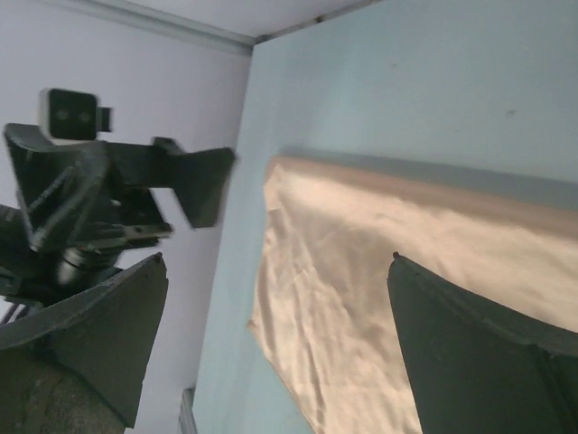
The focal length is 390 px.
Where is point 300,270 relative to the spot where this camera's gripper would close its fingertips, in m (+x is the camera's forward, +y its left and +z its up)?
(0.266, -0.017, -0.040)

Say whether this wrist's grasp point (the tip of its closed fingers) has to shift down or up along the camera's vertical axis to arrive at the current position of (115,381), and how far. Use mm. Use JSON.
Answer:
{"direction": "down", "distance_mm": 26}

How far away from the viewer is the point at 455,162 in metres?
0.246

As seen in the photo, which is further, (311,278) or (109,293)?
(311,278)

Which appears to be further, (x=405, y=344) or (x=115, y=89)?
(x=115, y=89)

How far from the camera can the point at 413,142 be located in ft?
0.926

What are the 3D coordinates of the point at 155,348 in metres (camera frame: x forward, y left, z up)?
(0.811, 0.281, -0.277)

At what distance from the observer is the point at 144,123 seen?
0.680 meters

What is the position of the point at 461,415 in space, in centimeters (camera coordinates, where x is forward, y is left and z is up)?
(9.1, -4.0, -4.6)

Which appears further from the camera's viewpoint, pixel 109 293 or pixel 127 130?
pixel 127 130

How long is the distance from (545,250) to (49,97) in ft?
1.162

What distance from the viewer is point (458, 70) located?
0.251 meters

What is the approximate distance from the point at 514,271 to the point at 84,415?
201 millimetres

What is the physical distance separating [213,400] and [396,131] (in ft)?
1.849

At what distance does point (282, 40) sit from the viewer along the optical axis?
525mm

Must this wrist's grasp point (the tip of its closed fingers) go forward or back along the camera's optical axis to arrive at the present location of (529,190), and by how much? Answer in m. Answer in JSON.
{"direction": "forward", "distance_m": 0.052}

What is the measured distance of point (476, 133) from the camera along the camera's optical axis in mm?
234

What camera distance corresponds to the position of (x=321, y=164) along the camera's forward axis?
39.3cm

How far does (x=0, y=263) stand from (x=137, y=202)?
119mm

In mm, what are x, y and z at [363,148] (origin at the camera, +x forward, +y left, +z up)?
(337, -64, 59)

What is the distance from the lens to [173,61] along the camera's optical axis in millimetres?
668

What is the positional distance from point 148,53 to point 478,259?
24.58 inches

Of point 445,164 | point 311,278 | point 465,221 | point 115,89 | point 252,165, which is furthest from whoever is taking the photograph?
point 115,89

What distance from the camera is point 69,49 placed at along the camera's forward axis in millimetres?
602

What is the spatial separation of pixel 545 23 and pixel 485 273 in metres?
0.134

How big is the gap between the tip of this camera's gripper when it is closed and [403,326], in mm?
51

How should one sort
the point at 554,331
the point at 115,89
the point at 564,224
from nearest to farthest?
1. the point at 554,331
2. the point at 564,224
3. the point at 115,89
